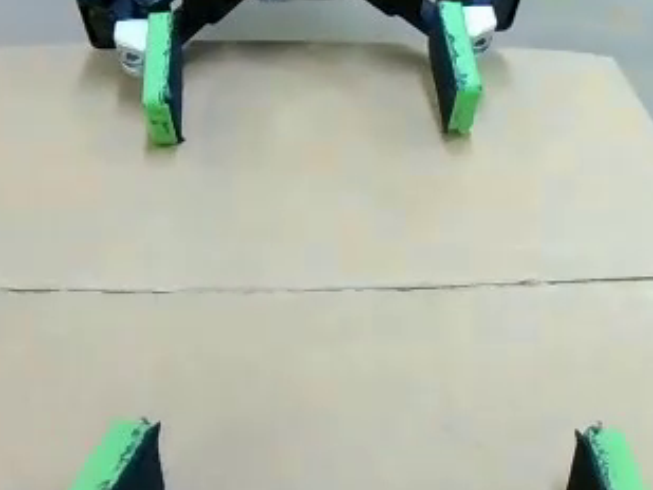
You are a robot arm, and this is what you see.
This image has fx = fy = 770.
the spot at pixel (24, 396) camera depth: 6.1 in.
the spot at pixel (216, 214) or the spot at pixel (227, 123) farther away: The spot at pixel (227, 123).
distance from the spot at pixel (43, 140) to the spot at pixel (24, 396): 4.1 in.
